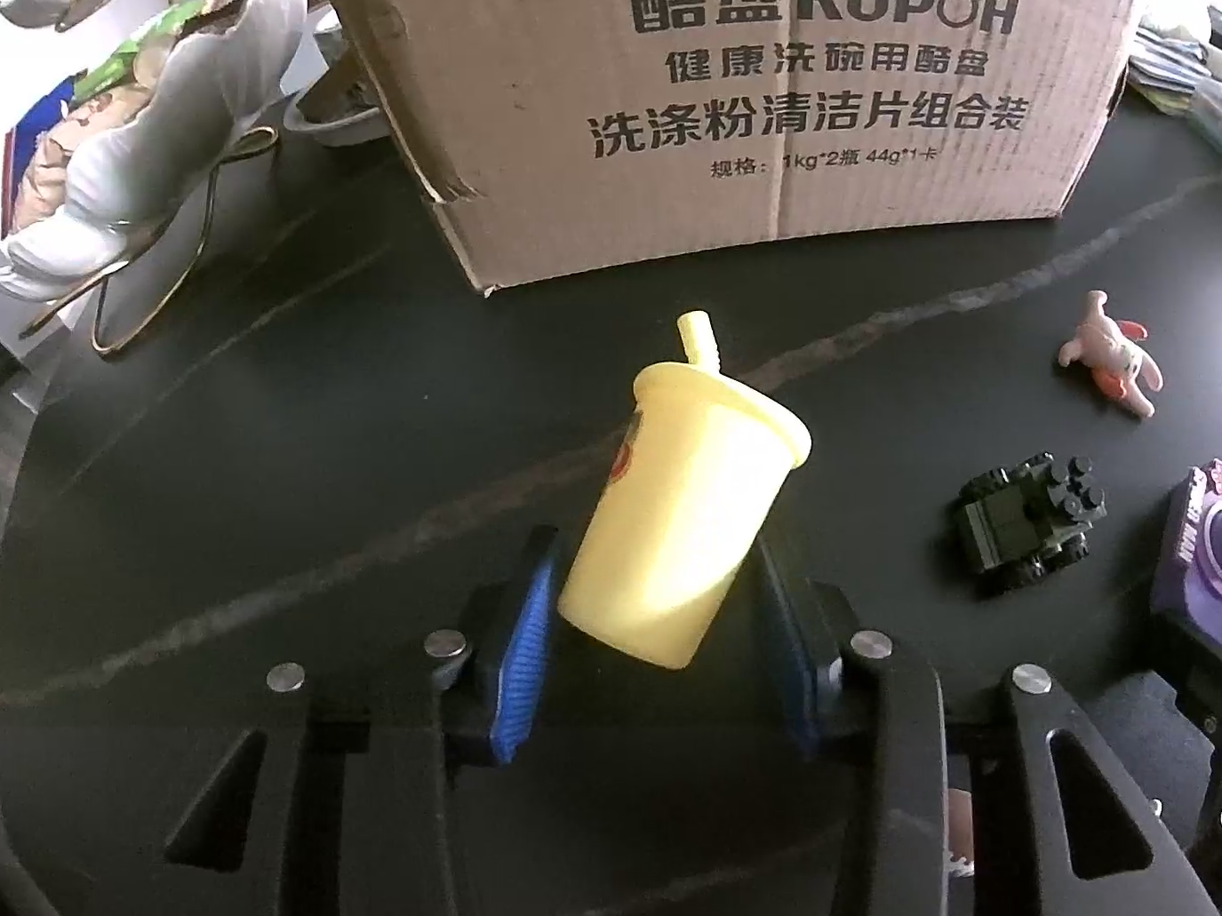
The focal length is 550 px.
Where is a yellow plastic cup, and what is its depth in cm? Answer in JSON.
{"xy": [706, 457], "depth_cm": 10.1}
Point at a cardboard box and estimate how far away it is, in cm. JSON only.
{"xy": [642, 19], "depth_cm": 10.3}
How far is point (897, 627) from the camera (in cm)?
11.3
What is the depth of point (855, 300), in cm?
16.3
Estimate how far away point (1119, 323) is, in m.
0.130
